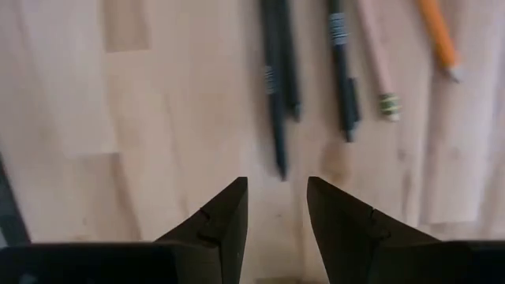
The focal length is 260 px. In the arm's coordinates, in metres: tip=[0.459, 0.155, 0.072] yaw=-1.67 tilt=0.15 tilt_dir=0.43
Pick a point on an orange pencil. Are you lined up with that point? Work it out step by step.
Orange pencil: at (443, 39)
Spot straight below the gripper: (280, 146)
Gap right in the picture ≈ 0.100 m
Gap up in the picture ≈ 0.070 m
Picture right, in the arm's axes = (cos(yaw), sin(yaw)) = (cos(-1.67), sin(-1.67)) = (-0.099, -0.995)
Picture up, in the arm's axes = (-sin(yaw), cos(yaw)) = (0.995, -0.099)
Move = gap right · picture right + gap up · picture up = 0.100 · (-0.099, -0.995) + 0.070 · (0.995, -0.099) = (0.060, -0.106) m
Goal = tip + move = (0.459, 0.155) + (0.060, -0.106) = (0.519, 0.049) m
Length of the move = √(0.060² + (-0.106)²) = 0.122 m
Lined up (within 0.02 m)? 0.122 ≥ 0.02, so no
